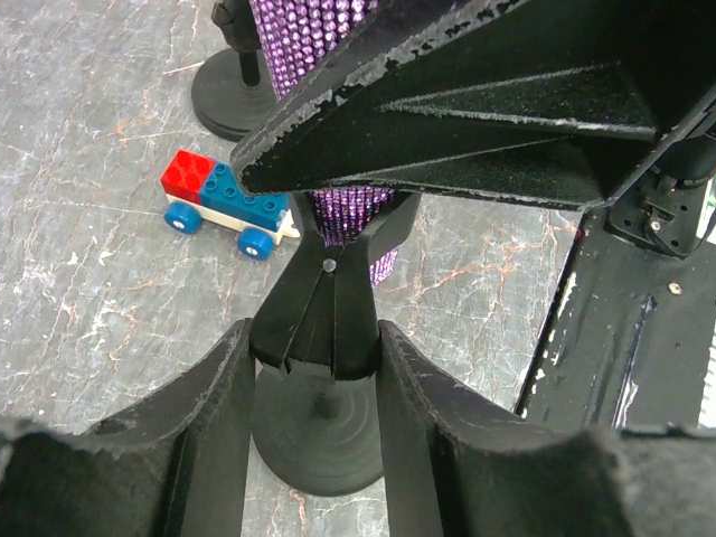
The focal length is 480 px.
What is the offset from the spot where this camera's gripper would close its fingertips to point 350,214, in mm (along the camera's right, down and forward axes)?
(10, -34, -14)

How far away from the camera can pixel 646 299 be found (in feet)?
1.30

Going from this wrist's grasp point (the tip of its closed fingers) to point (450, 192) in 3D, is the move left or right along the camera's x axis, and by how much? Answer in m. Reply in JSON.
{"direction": "right", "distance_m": 0.032}

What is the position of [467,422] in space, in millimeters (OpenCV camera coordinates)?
(16, 23, 75)

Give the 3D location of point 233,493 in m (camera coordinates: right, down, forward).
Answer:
(-0.026, 0.046, 0.097)

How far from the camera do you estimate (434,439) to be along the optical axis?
6.9 cm

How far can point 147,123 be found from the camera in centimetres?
43.1

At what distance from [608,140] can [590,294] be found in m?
0.33

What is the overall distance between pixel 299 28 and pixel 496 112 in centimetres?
4.2

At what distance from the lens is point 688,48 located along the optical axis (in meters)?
0.07

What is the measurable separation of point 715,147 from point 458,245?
0.22 meters

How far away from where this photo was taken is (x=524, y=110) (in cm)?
8.5

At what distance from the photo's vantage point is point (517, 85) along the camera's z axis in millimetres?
86

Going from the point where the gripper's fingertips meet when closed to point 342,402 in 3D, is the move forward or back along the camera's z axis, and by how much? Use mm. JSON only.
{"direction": "forward", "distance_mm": 176}

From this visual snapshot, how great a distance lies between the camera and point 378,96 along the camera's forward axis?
83mm

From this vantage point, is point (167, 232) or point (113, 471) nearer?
point (113, 471)

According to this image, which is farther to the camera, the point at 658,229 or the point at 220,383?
the point at 658,229

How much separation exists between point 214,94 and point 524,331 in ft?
1.10

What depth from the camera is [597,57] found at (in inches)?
3.34

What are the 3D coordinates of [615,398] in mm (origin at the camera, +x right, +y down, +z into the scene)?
(185, 94, 359)

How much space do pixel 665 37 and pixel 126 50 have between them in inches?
20.25

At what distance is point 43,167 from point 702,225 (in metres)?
0.57

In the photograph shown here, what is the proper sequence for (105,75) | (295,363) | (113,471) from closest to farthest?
(113,471), (295,363), (105,75)

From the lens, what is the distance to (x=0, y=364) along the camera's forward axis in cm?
32.7

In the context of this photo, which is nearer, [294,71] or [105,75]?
[294,71]

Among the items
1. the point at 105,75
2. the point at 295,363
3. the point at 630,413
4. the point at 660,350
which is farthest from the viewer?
the point at 105,75

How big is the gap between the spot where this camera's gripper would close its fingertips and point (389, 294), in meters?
0.23
